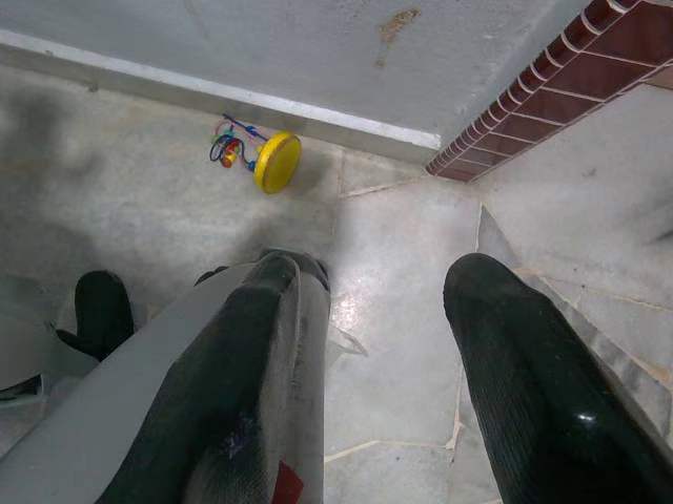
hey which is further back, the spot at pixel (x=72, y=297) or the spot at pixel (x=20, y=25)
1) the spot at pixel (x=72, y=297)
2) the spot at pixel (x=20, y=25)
1)
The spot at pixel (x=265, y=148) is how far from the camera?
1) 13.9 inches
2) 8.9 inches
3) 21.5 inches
3)
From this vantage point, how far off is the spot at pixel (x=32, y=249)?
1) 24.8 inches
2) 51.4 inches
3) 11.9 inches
1)
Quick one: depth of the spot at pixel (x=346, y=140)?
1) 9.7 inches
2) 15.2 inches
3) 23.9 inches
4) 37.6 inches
3)
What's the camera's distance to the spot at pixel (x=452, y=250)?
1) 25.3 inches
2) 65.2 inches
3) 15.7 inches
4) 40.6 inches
1)
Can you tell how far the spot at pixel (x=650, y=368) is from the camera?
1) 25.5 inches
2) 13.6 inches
1)
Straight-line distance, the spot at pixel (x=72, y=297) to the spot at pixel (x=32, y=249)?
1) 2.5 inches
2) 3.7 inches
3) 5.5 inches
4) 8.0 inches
2)
